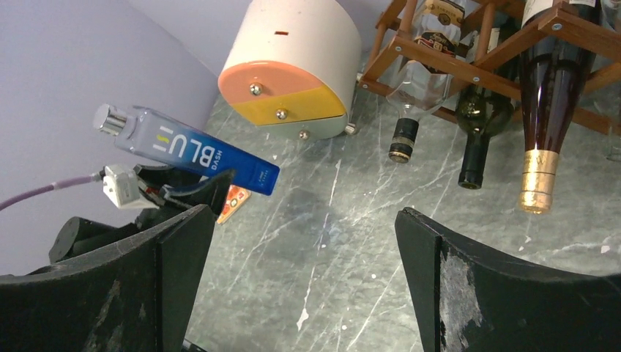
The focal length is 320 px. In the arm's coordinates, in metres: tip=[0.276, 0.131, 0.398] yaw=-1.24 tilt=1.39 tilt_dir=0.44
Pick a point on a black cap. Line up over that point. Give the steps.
Black cap: pixel (406, 128)
Where the gripper would land: (454, 299)
Error right in the image: about 0.006 m (measured in the arm's xy plane; from this camera angle, the point appears left of the landing spot)
Error up in the image: about 0.189 m
Image right, in the arm's axes = (cos(yaw), sin(yaw)) = (cos(-1.24), sin(-1.24)) = (0.325, -0.946)
Image up, in the arm's axes = (-sin(yaw), cos(yaw)) = (0.946, 0.325)
Move = error right * image right + error up * image up = 0.006 * (0.325, -0.946) + 0.189 * (0.946, 0.325) = (0.181, 0.056) m
Goal = tip + move = (0.276, 0.131) + (0.181, 0.056) = (0.457, 0.187) m
Length of the move = sqrt(0.181^2 + 0.056^2) = 0.189 m
Lined up already (within 0.02 m)? 0.189 >= 0.02, so no
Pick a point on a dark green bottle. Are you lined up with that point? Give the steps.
Dark green bottle: pixel (485, 108)
Where the gripper would land: (454, 299)
Error right in the image: about 0.102 m
Error up in the image: about 0.223 m
Image right, in the arm's axes = (cos(yaw), sin(yaw)) = (cos(-1.24), sin(-1.24)) = (0.325, -0.946)
Image up, in the arm's axes = (-sin(yaw), cos(yaw)) = (0.946, 0.325)
Move = error right * image right + error up * image up = 0.102 * (0.325, -0.946) + 0.223 * (0.946, 0.325) = (0.244, -0.024) m
Goal = tip + move = (0.276, 0.131) + (0.244, -0.024) = (0.520, 0.107) m
Length of the move = sqrt(0.244^2 + (-0.024)^2) = 0.245 m
Lined up (within 0.02 m)? 0.245 >= 0.02, so no
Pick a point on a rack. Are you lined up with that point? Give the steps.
Rack: pixel (559, 23)
Where the gripper would land: (454, 299)
Error right in the image: about 0.170 m
Error up in the image: about 0.201 m
Image right, in the arm's axes = (cos(yaw), sin(yaw)) = (cos(-1.24), sin(-1.24)) = (0.325, -0.946)
Image up, in the arm's axes = (-sin(yaw), cos(yaw)) = (0.946, 0.325)
Move = error right * image right + error up * image up = 0.170 * (0.325, -0.946) + 0.201 * (0.946, 0.325) = (0.245, -0.095) m
Goal = tip + move = (0.276, 0.131) + (0.245, -0.095) = (0.521, 0.036) m
Length of the move = sqrt(0.245^2 + (-0.095)^2) = 0.263 m
Lined up (within 0.02 m)? 0.263 >= 0.02, so no
